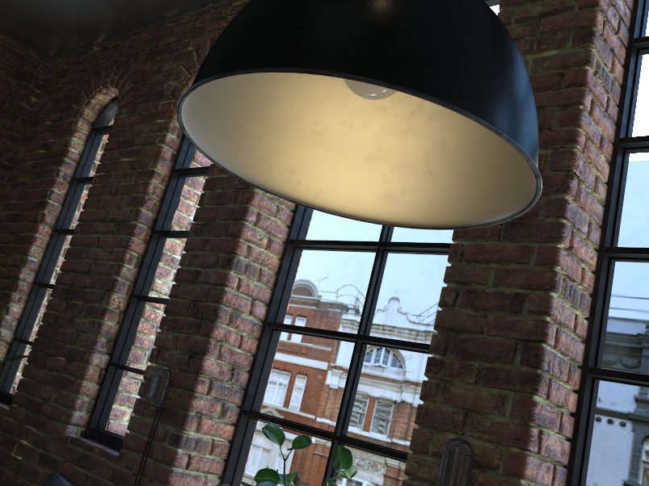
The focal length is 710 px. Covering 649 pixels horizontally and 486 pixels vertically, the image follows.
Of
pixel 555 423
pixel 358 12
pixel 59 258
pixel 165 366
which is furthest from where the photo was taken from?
pixel 59 258

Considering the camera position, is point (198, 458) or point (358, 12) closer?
point (358, 12)

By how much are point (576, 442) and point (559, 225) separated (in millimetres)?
562

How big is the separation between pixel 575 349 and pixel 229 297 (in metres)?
1.23

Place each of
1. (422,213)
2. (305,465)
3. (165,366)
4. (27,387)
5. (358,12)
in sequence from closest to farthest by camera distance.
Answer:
(358,12), (422,213), (305,465), (165,366), (27,387)

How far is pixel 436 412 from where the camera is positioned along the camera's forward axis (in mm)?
1933

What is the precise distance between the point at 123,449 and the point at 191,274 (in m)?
0.70

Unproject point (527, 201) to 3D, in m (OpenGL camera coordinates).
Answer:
(0.29, 0.06, -1.04)

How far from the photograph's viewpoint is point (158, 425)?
258cm

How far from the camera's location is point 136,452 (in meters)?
2.62

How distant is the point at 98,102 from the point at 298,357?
214cm

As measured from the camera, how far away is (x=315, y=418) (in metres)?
2.53

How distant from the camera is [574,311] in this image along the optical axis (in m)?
1.98

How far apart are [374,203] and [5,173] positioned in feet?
12.1

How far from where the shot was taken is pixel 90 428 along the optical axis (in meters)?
2.99

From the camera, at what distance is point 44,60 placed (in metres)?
4.46

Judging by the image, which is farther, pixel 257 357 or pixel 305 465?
pixel 257 357

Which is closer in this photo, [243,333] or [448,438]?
[448,438]

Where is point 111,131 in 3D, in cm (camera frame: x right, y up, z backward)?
(-111, 58, -362)

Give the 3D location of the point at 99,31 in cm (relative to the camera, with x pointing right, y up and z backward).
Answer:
(-130, 122, -398)

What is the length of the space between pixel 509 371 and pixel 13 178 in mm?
3395

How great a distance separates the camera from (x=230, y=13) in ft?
10.8

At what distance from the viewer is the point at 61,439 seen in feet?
9.63
